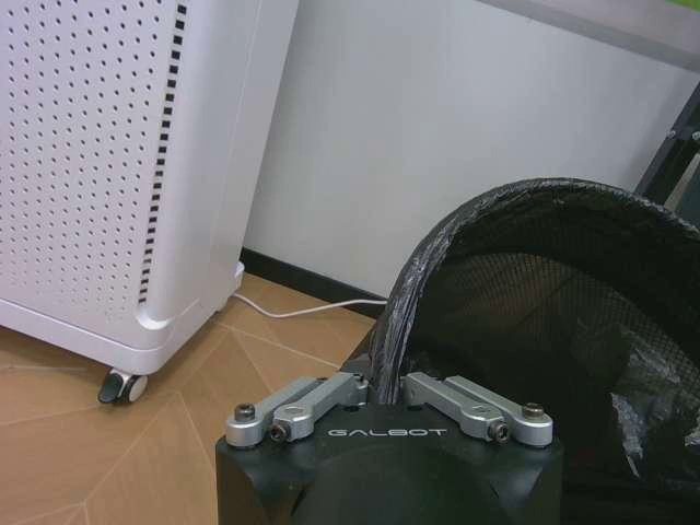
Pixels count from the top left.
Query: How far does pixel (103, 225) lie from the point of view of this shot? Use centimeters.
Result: Its depth is about 49.7 cm.
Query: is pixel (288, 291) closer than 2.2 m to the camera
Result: Yes
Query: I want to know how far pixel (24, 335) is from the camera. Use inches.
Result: 25.2 in or so.
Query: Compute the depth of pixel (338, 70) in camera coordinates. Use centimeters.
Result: That's 85.4 cm.
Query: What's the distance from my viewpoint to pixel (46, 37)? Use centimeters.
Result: 42.9 cm or so.
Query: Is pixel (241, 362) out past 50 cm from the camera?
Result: Yes
